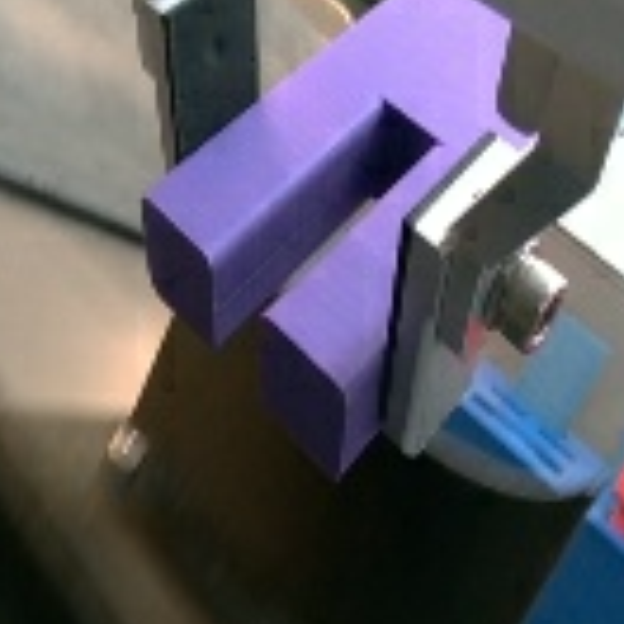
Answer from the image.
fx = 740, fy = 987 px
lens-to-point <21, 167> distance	34.8 cm
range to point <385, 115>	15.6 cm
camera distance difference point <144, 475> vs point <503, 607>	3.4 cm
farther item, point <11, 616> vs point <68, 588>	point <11, 616>
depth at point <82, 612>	10.1 cm
